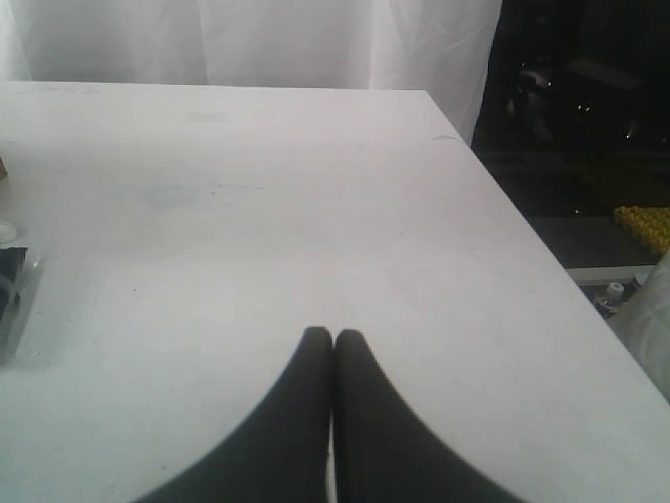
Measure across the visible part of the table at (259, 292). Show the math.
Physical size ~ 39.8 cm
Edge pixels: (37, 292), (579, 292)
Size in pixels = 579 - 37 = 542 px
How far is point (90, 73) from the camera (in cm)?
72.2
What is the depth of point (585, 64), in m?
2.010
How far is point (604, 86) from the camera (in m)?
2.065
